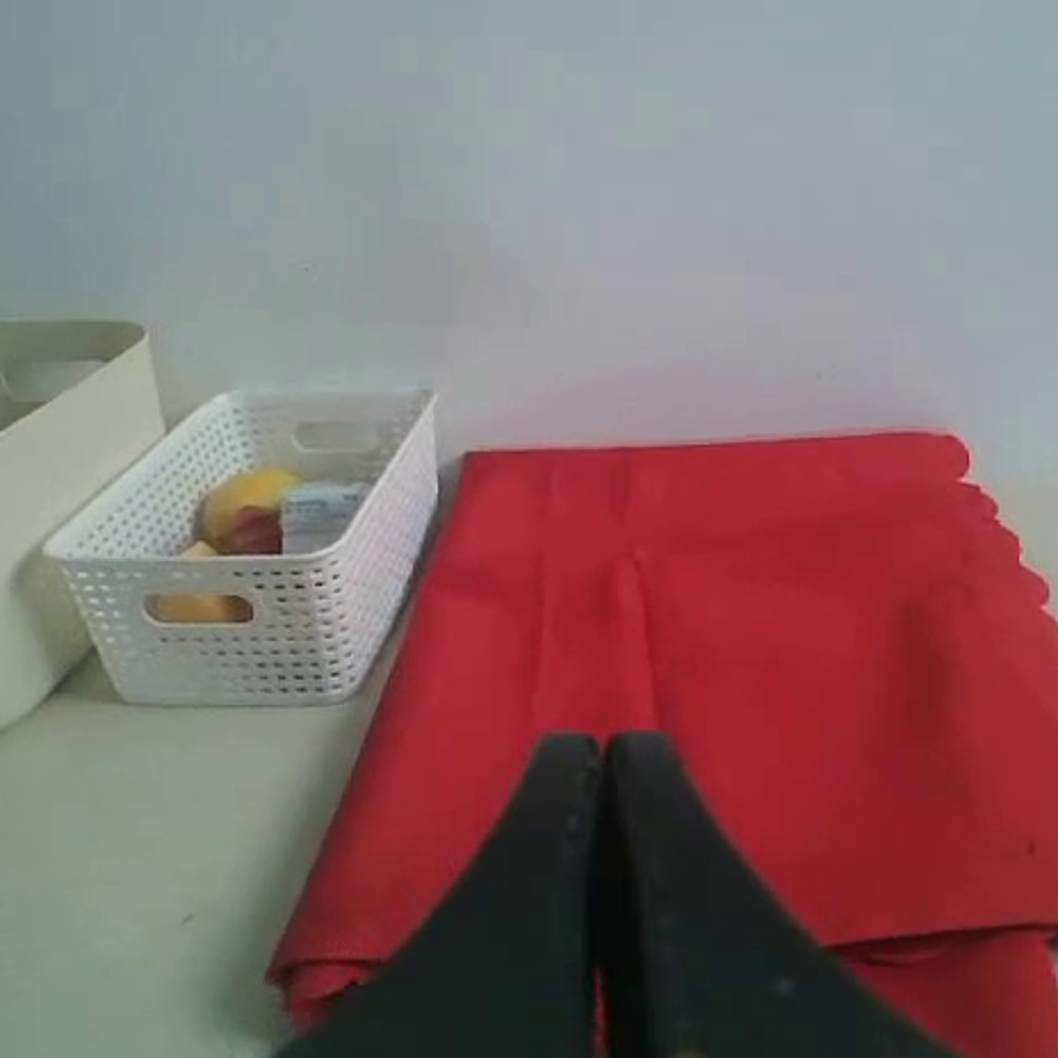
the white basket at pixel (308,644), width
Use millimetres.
Something like 193 millimetres.
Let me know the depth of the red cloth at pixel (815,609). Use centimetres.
The camera is 57.0 centimetres from the red cloth at pixel (815,609).
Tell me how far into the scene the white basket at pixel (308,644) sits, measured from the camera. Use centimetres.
Approximately 53.5 centimetres.
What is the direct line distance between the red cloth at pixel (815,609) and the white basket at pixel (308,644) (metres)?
Best guess: 0.250 metres.
